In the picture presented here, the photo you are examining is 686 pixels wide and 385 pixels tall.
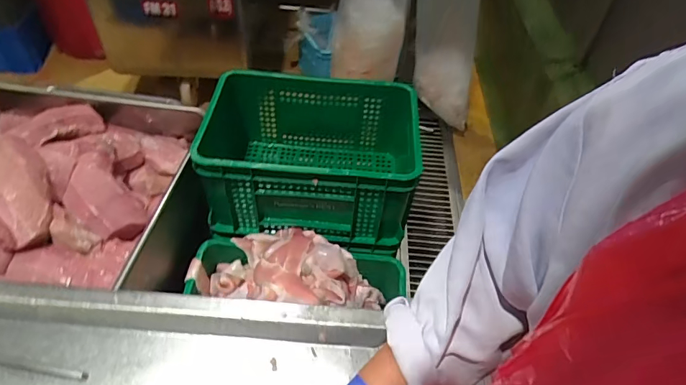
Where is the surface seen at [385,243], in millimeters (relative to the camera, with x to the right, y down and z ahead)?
(108, 132, 1141)

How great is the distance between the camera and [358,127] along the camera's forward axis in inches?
49.68

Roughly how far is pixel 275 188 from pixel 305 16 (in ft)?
4.903

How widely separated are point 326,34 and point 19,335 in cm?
186.7

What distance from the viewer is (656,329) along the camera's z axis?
0.201 metres

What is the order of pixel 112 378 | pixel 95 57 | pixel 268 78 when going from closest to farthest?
pixel 112 378, pixel 268 78, pixel 95 57

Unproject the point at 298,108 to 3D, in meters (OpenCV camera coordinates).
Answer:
(-0.123, -0.232, 1.217)

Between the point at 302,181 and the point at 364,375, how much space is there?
57.7cm

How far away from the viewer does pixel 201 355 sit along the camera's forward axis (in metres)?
0.596

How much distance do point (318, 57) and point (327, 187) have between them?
4.590ft

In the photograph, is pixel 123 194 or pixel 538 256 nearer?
pixel 538 256

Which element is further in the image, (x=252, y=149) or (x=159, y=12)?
(x=159, y=12)

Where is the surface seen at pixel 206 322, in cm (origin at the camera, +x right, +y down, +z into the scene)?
(-18.8, 17.9, 61.0)

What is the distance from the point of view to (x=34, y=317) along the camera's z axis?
2.002 ft

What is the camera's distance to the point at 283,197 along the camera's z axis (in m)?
1.018

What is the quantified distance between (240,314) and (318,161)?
79.0cm

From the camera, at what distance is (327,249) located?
1.092 metres

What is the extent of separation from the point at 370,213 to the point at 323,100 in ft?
1.152

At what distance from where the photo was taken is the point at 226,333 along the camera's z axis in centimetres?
60.7

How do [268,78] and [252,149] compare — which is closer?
[268,78]

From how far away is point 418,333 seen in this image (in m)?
0.445

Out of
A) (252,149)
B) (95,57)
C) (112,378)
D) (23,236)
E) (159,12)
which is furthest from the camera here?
(95,57)

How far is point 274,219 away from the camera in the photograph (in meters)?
1.091
